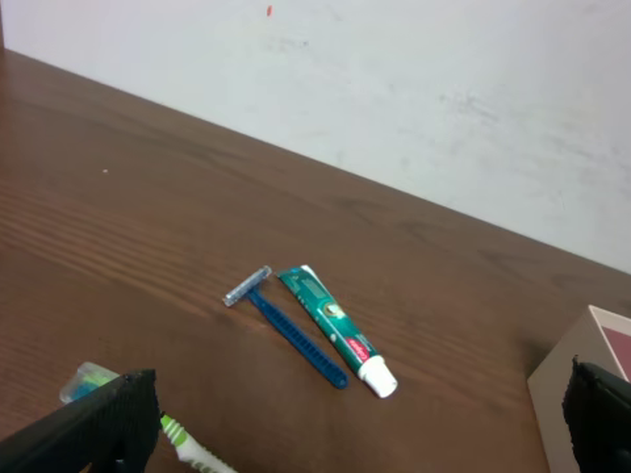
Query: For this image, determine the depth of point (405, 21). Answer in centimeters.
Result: 51.1 centimeters or so.
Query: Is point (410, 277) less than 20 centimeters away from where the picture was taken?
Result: no
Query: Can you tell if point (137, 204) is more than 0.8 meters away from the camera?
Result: no
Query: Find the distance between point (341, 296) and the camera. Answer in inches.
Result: Around 15.3 inches.
